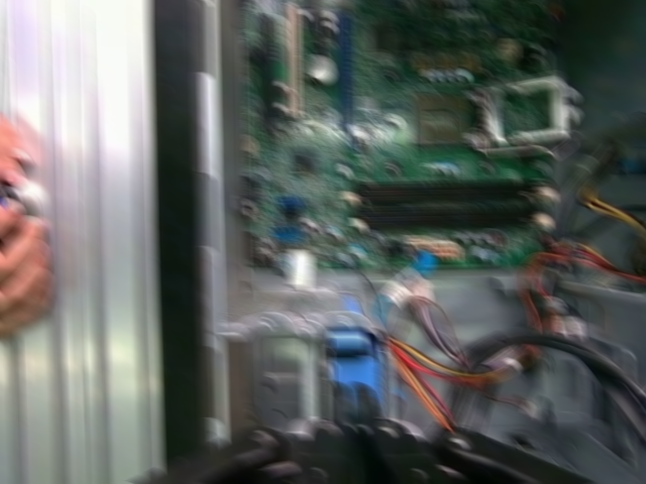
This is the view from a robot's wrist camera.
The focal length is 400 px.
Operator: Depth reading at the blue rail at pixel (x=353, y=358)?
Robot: 0.185 meters
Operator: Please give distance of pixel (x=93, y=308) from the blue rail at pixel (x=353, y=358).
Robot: 0.272 meters
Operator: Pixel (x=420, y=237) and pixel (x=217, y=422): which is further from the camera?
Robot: Pixel (x=420, y=237)
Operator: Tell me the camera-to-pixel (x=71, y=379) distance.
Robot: 0.350 meters
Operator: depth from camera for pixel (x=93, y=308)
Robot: 0.349 meters
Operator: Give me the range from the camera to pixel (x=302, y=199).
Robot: 0.322 meters
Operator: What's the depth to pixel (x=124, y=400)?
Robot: 0.349 meters
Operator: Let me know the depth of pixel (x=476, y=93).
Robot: 0.315 meters
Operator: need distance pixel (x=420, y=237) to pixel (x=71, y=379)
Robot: 0.327 meters
